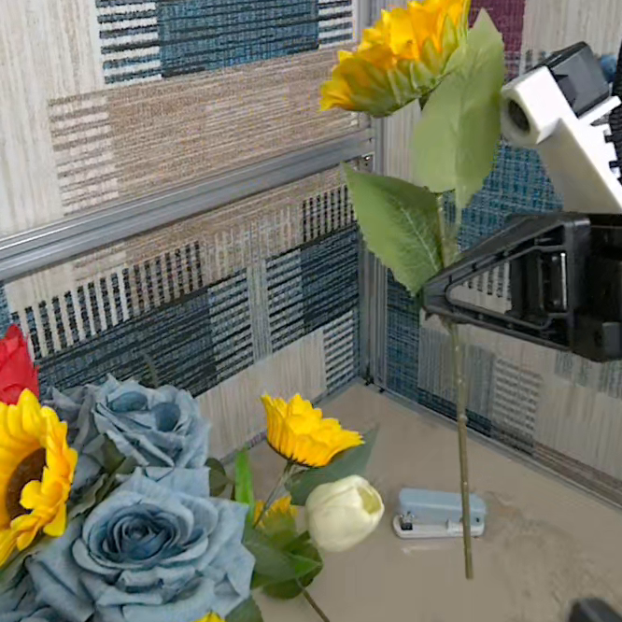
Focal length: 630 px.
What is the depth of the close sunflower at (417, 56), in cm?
29.3
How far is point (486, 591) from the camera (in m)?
0.67
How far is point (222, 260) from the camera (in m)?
0.82
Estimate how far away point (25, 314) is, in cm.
65.2
